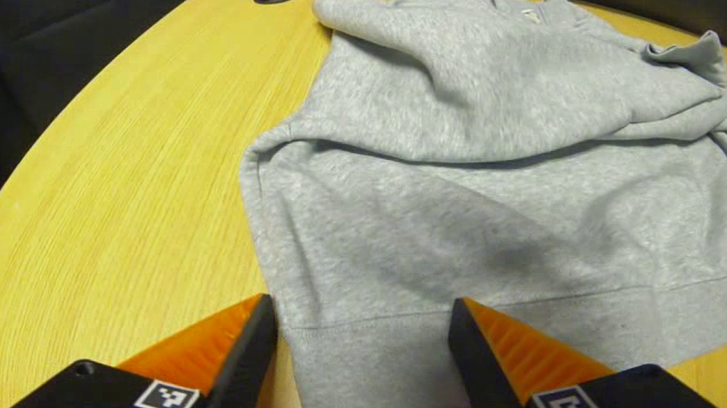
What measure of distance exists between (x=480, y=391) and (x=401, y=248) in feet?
0.269

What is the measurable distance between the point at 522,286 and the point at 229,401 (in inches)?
5.03

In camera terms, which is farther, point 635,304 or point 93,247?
point 93,247

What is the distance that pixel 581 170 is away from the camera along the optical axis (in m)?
0.193

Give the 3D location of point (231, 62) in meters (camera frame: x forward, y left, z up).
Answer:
(0.284, 0.117, 0.138)

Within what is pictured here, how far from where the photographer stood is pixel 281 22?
33.1 centimetres

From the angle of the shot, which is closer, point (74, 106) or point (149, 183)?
point (149, 183)

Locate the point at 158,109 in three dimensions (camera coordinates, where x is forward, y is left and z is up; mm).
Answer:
(244, 160, 79)

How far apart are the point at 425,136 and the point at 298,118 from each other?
0.253 ft

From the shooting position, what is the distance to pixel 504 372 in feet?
0.302

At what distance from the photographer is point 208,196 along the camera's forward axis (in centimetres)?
19.5

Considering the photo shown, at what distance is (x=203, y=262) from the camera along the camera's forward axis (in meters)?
0.171

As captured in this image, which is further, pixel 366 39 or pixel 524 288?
pixel 366 39

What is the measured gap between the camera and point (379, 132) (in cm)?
20.2

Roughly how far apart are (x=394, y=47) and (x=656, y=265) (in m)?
0.217

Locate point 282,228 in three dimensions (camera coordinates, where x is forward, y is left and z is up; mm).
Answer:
(170, 38, -13)

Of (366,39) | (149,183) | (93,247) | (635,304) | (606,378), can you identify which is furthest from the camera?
(366,39)

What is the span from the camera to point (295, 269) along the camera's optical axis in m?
0.158

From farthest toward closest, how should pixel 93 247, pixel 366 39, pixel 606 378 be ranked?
pixel 366 39
pixel 93 247
pixel 606 378

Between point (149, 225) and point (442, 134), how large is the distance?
17.6 cm

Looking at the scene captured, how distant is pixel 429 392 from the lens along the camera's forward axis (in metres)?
0.129

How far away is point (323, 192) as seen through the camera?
18.3 centimetres

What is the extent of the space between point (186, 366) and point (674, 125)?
0.332 metres
